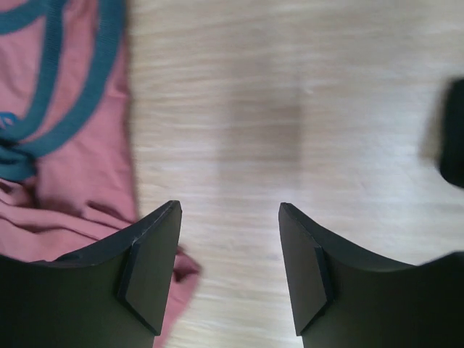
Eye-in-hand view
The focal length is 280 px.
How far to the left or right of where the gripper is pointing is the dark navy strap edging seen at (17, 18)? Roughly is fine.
Maybe 17 centimeters to the left.
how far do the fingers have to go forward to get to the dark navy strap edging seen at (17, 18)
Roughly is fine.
15 centimeters from the fingertips.
